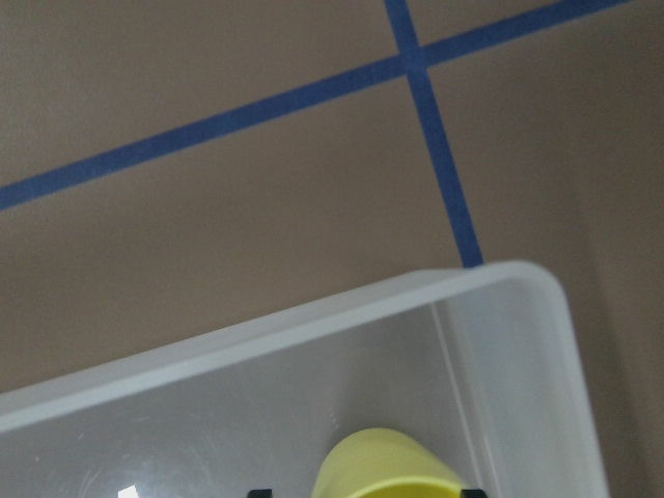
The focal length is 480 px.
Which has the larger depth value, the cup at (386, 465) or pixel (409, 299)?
It would be the cup at (386, 465).

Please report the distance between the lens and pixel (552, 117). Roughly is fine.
It's roughly 227 millimetres from the lens.

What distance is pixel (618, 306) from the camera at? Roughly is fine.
233 millimetres, roughly.

